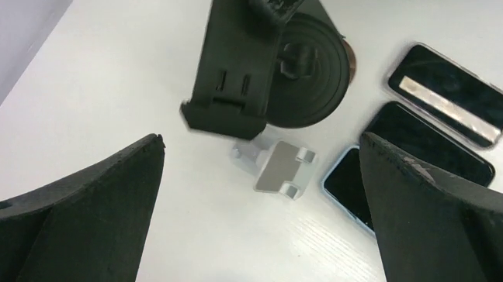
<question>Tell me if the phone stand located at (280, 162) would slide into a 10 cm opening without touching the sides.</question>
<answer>yes</answer>
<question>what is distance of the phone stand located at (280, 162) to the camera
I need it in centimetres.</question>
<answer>38.7 cm</answer>
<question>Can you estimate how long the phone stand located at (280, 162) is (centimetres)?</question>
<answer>10.8 cm</answer>
